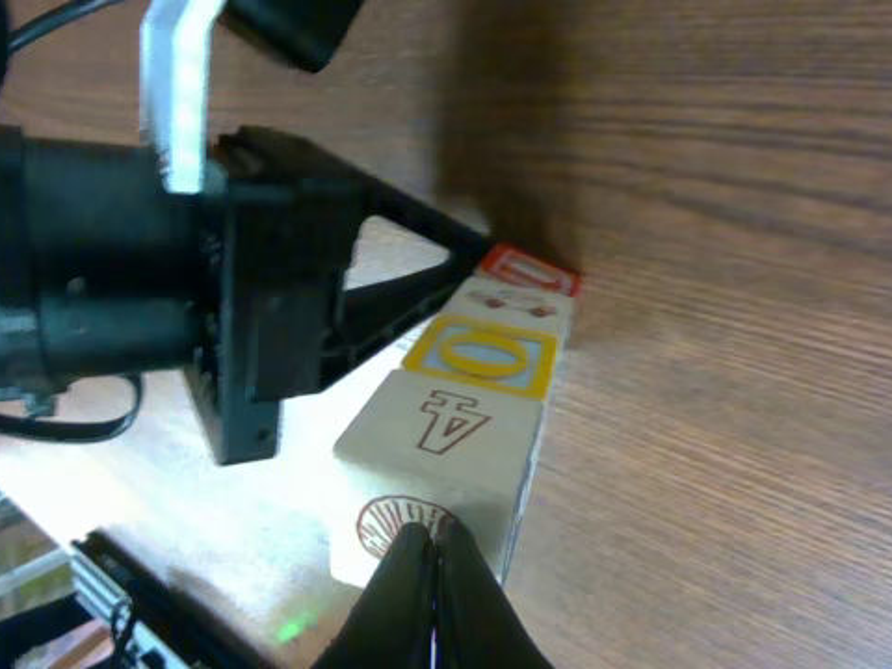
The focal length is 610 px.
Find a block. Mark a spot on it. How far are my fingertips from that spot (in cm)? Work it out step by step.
Where the fingertips would meet: pixel (430, 553), depth ≈ 9.5 cm
Block: pixel (484, 354), depth ≈ 13.8 cm
Forward = object depth - fingertip depth = 13.8 - 9.5 = 4.3 cm
Right of the fingertips ≈ 1.2 cm
Down from the fingertips ≈ -3.0 cm
Distance = √(forward² + right² + down²) = √(4.3² + 1.2² + (-3.0)²) = 5.4 cm
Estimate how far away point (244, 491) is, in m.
0.346
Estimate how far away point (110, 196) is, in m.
0.129
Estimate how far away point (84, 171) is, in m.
0.129
